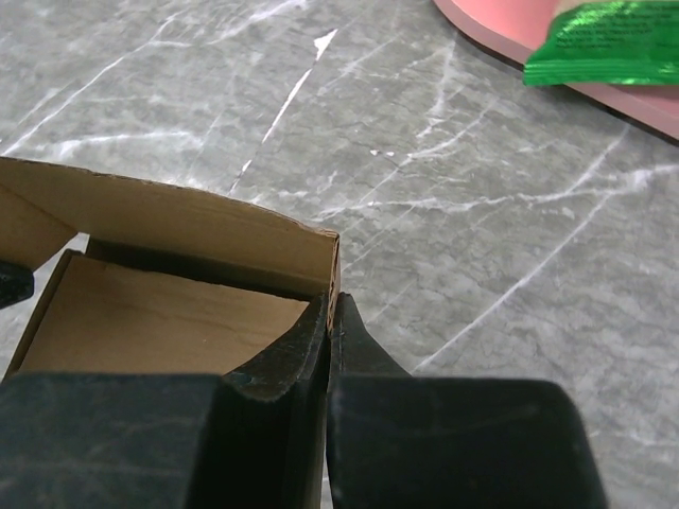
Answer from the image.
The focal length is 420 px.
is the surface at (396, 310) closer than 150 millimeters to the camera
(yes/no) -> No.
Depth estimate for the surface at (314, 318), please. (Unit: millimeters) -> Approx. 116 millimeters.
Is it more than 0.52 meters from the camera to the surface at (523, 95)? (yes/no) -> No.
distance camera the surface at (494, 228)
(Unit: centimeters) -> Approx. 26.7 centimeters.
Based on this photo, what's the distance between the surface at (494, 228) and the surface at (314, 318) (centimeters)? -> Approx. 18.7 centimeters.
